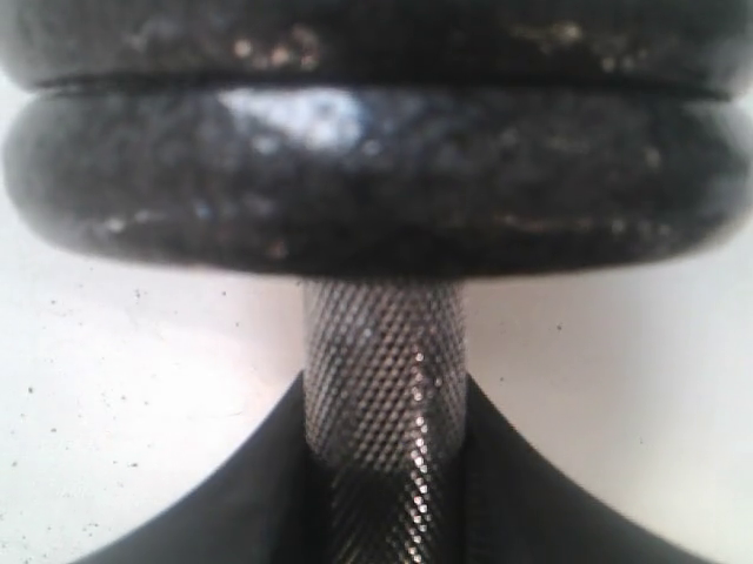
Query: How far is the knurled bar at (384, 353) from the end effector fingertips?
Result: 4.7 cm
